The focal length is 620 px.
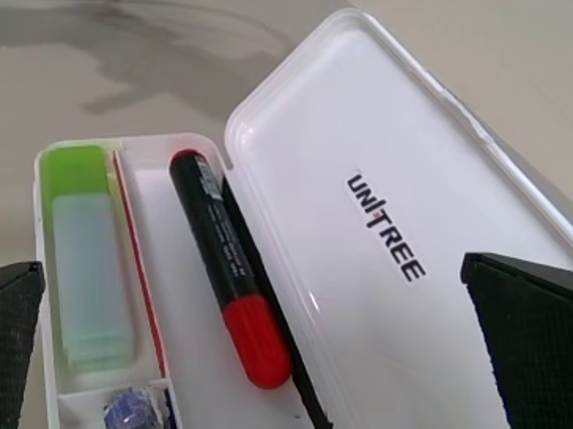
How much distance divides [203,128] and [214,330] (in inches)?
5.76

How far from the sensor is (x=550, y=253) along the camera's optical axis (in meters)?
0.173

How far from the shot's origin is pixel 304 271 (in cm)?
23.5

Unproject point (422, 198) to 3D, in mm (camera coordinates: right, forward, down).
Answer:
(43, 210, -5)

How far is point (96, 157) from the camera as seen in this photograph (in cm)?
26.4

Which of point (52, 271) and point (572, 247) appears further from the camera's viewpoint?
point (52, 271)

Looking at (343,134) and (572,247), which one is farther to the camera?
(343,134)

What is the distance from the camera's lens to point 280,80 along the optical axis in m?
0.276

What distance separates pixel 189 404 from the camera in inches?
8.17

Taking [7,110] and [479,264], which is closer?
[479,264]

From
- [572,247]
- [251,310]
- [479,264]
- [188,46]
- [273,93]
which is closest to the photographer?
[479,264]

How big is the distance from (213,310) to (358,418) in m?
0.073

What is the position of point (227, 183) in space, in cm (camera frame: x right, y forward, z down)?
(-2.6, 27.2, -1.4)

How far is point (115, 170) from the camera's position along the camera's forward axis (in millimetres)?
271

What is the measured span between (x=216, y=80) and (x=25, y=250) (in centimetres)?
17.8

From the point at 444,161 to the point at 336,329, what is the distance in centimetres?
6.6

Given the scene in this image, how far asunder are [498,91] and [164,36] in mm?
224

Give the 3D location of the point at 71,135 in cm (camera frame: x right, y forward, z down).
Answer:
(-11.3, 31.7, -4.2)

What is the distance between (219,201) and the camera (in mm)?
256

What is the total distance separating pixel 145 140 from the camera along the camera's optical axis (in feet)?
0.918

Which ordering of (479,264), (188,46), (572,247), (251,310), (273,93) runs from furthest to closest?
(188,46), (273,93), (251,310), (572,247), (479,264)

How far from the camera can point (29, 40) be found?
0.387 meters

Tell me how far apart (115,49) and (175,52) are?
0.128ft
